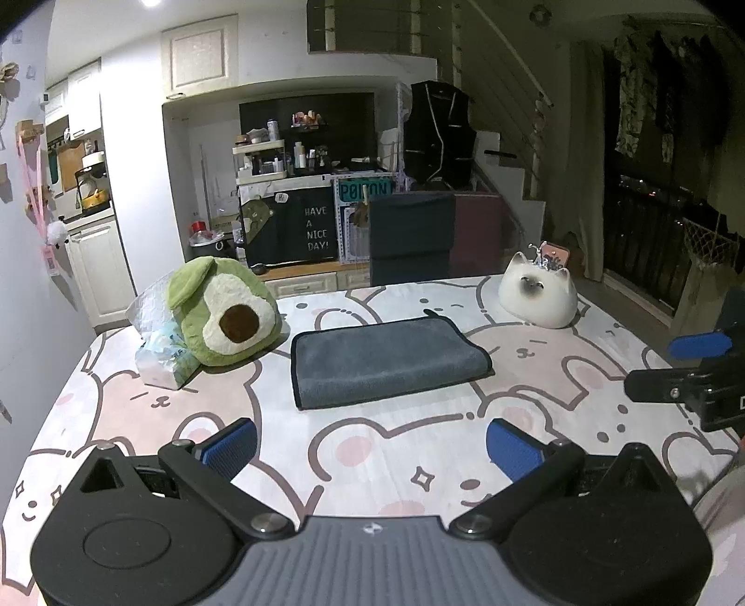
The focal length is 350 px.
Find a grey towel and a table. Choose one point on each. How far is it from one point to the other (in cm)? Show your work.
Grey towel: at (386, 359), depth ≈ 55.7 cm
Table: at (419, 442), depth ≈ 42.6 cm
Difference across the image ≈ 10.6 cm
Depth difference = 55.7 - 42.6 = 13.1 cm
Total distance = √(difference across the image² + depth difference²) = √(10.6² + 13.1²) = 16.9 cm
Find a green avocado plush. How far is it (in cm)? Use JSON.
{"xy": [224, 313], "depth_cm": 53.4}
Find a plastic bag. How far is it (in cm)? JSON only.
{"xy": [163, 346], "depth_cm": 49.4}
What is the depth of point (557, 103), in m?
2.210
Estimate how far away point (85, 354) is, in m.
0.594
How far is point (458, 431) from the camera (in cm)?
43.8
